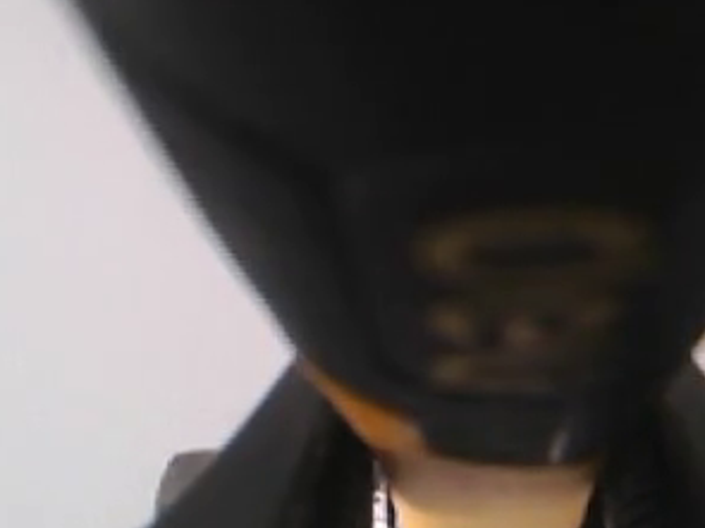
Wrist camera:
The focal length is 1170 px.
Does the gap between the lens and the hammer at column 486, row 507 exceed 6 inches? True or false? false
Does the gap between the lens and pixel column 228, row 512 exceed 2 inches? True or false? true
Does the gap between the lens and pixel column 103, row 137 exceed 8 inches? True or false? true
Does the gap between the lens and pixel column 48, row 522 exceed 8 inches? True or false? true
Does the gap between the lens and pixel column 118, row 304 exceed 22 inches? True or false? false
Does the gap between the lens and pixel column 287, row 505 exceed 2 inches? True or false? true
